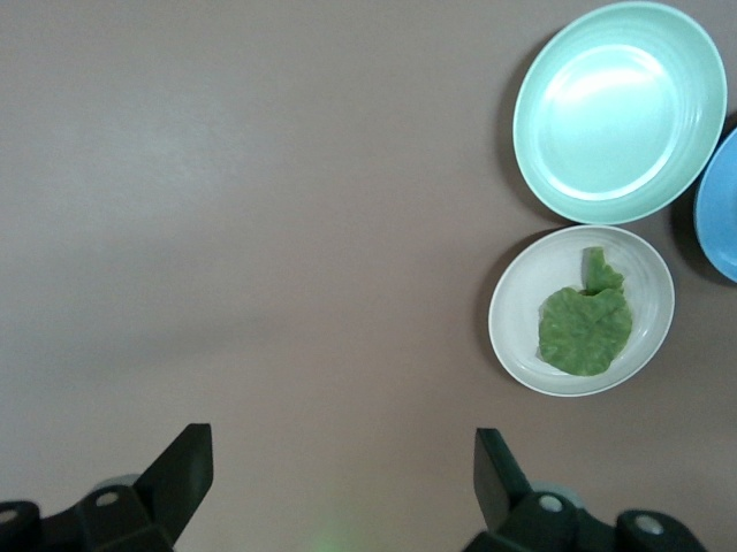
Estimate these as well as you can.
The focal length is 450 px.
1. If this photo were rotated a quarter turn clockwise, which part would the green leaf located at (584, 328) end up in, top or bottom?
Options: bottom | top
bottom
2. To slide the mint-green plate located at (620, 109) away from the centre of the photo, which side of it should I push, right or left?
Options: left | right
left
